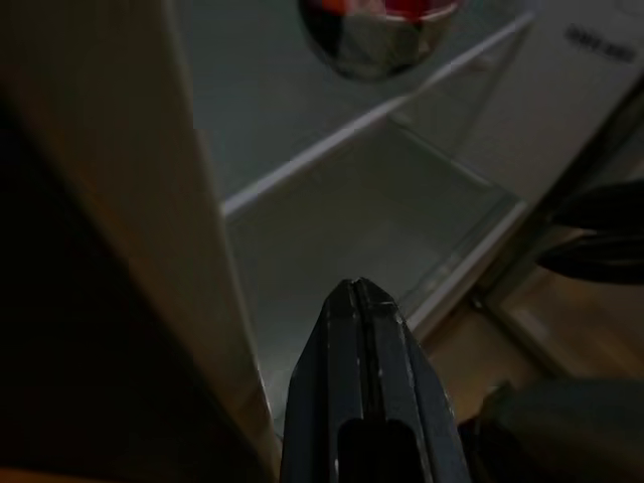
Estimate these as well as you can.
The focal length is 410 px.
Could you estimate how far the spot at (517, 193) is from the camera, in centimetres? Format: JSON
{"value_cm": 57.7}

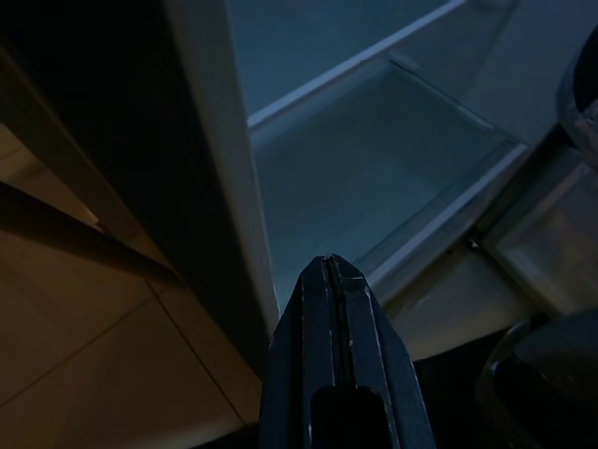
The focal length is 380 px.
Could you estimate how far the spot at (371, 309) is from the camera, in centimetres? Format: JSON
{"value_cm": 7.9}

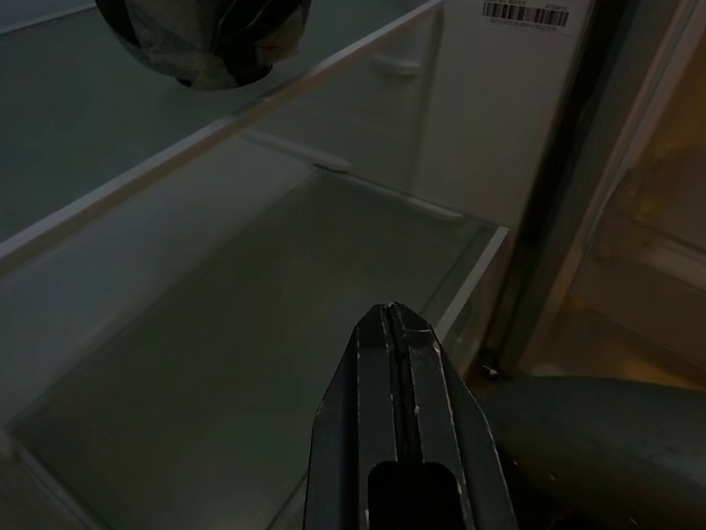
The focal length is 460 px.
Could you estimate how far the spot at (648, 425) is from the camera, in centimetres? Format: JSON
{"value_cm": 24.1}

